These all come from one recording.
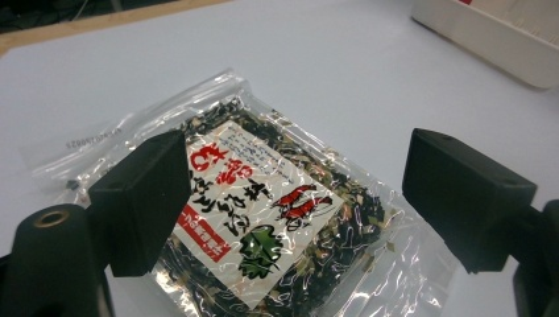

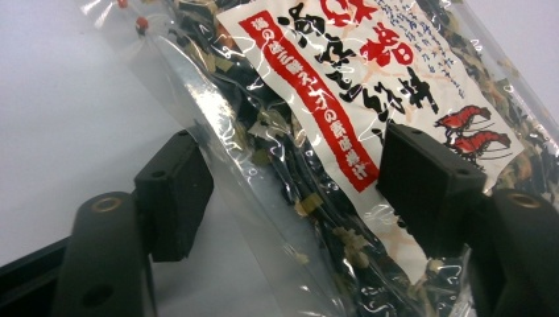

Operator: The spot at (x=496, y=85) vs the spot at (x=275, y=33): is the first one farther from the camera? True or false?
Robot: true
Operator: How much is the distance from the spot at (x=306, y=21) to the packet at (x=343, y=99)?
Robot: Approximately 36 millimeters.
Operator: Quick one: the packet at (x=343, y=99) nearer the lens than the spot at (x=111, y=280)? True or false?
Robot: false
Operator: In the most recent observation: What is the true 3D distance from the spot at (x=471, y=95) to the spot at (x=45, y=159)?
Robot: Around 174 millimeters.
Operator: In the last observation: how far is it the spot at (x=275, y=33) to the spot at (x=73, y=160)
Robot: Around 81 millimeters.
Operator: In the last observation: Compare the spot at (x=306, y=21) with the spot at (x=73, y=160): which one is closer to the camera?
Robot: The spot at (x=73, y=160), by the look of it.
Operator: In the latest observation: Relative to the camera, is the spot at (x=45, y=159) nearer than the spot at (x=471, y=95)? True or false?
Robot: true
